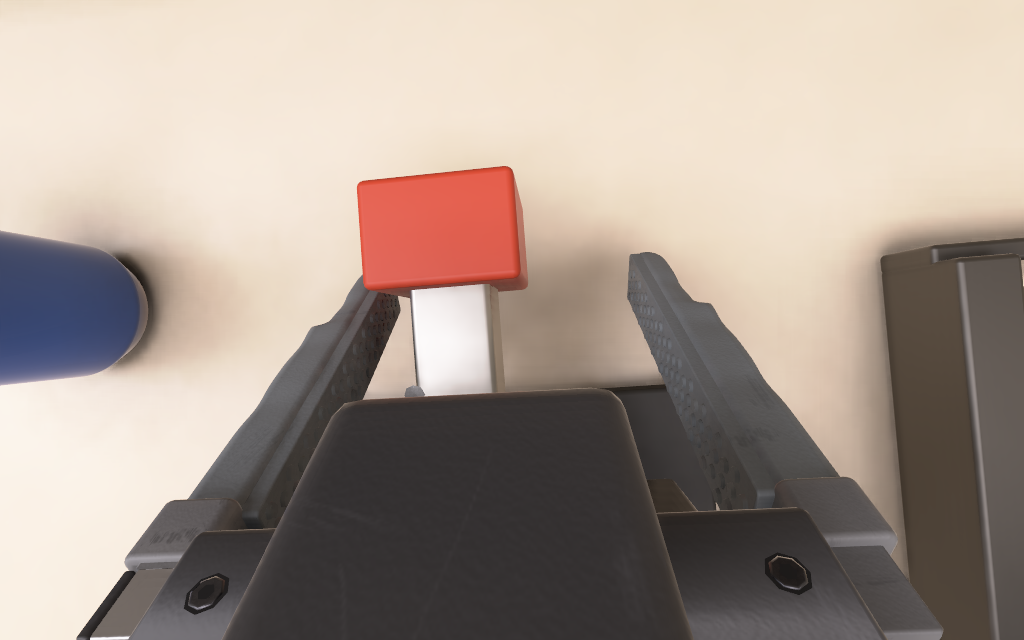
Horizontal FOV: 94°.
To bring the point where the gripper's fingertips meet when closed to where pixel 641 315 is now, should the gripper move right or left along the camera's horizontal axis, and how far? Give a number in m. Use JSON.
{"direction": "right", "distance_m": 0.041}

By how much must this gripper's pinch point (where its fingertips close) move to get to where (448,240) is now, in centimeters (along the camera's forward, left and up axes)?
(-5.1, 1.5, 0.7)

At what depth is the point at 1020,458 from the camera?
154 millimetres

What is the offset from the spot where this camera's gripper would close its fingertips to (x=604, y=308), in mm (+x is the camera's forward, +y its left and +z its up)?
(35, -40, -8)

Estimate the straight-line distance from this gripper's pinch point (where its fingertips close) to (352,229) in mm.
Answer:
88

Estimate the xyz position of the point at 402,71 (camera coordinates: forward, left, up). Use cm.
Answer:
(21.2, 4.8, 11.0)

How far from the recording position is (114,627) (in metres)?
0.06

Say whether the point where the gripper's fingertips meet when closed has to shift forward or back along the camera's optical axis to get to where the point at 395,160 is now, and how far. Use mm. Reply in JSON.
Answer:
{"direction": "forward", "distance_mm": 43}

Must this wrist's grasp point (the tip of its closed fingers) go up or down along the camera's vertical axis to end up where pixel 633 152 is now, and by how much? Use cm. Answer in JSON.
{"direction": "up", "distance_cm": 5.8}

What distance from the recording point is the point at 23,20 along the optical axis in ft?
0.75

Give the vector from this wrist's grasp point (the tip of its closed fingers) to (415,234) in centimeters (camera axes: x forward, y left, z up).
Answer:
(-5.0, 2.4, 0.8)

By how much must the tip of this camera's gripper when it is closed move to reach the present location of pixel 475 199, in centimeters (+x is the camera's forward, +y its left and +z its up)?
(-5.1, 0.9, 1.6)

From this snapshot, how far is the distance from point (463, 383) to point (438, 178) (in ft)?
0.17

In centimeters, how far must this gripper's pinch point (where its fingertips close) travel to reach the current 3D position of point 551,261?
4.3

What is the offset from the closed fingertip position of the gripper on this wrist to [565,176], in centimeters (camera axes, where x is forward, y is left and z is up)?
(3.7, -2.3, 4.9)

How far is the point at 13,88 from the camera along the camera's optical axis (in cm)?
22.8

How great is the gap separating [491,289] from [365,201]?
0.04 metres

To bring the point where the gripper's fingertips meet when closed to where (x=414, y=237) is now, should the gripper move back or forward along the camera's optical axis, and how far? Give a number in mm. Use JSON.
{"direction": "back", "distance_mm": 50}

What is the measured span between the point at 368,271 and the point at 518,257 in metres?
0.04

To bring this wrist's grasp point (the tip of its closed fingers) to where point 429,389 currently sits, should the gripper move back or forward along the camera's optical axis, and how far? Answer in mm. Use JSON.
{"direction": "back", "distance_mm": 42}
